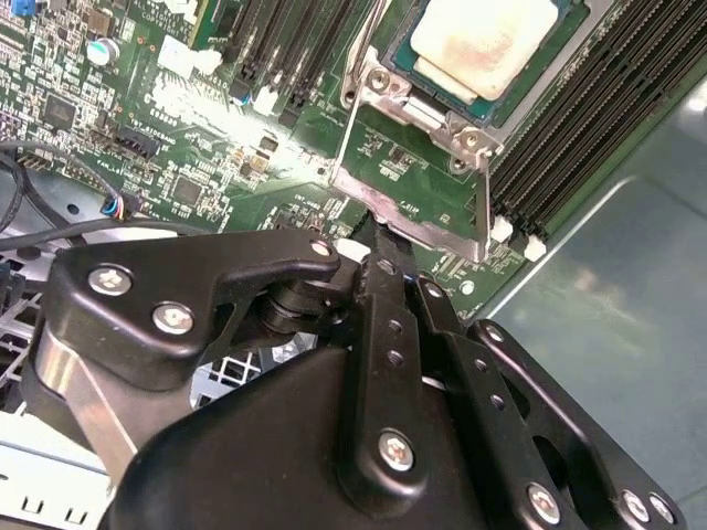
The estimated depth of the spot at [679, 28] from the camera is sixteen centimetres.
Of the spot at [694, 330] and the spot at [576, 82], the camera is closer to the spot at [694, 330].
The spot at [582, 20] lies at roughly sixteen centimetres from the camera.
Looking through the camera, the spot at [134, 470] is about five centimetres away.
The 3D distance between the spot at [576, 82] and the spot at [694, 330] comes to ten centimetres.
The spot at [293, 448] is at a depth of six centimetres.
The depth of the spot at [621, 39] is seventeen centimetres.
